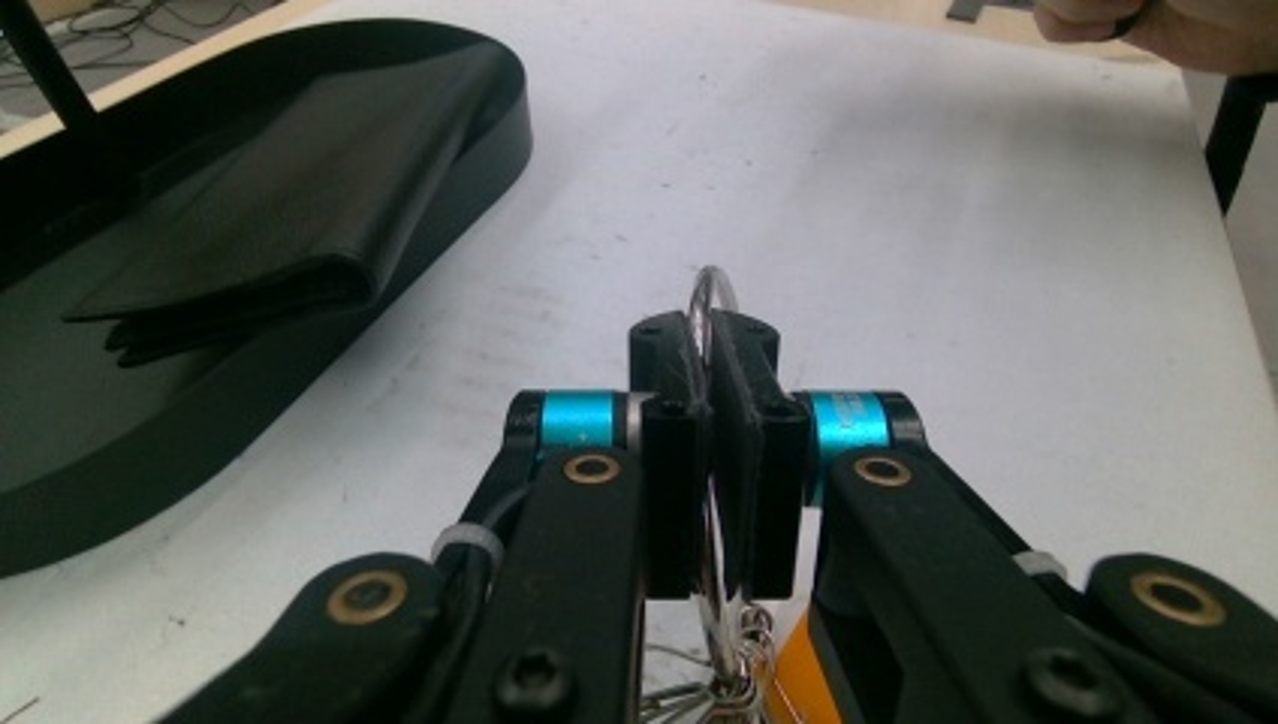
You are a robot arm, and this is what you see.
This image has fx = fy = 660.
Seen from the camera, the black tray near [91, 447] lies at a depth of 16 cm.
